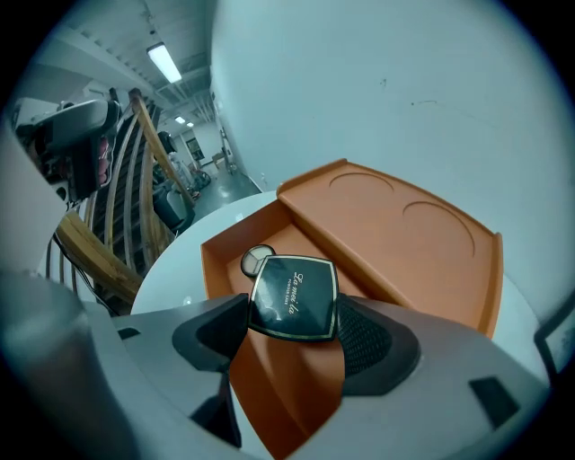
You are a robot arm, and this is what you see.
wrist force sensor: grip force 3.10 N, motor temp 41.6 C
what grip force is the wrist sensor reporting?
The grip force reads 3.10 N.
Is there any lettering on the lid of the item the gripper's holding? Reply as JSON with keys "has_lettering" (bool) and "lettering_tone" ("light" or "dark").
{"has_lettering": true, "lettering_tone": "light"}
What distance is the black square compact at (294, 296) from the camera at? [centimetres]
approx. 8.9 cm
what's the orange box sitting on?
a white, rounded tabletop
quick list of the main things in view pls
A dark square compact in the gripper, a small round item beside it, an open orange box, a white table, and a room with ceiling lights behind.
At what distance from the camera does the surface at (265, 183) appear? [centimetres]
approx. 138.2 cm
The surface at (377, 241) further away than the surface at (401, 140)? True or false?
false
